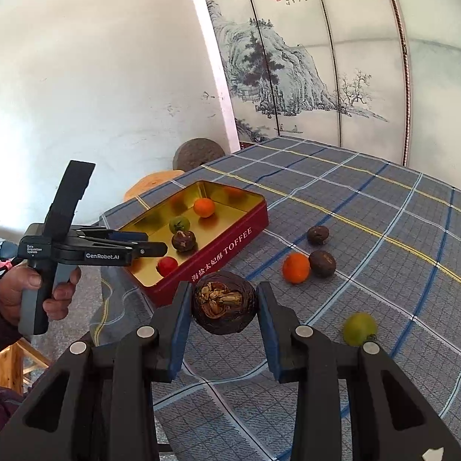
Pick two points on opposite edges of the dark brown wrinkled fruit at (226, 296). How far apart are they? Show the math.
Physical span: about 3.3 cm
Edge pixels: (217, 335), (232, 273)
Apparent span = sqrt((232 - 217)^2 + (335 - 273)^2) = 64 px
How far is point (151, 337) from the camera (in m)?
0.074
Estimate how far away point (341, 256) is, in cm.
29.5
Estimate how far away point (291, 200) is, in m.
0.434
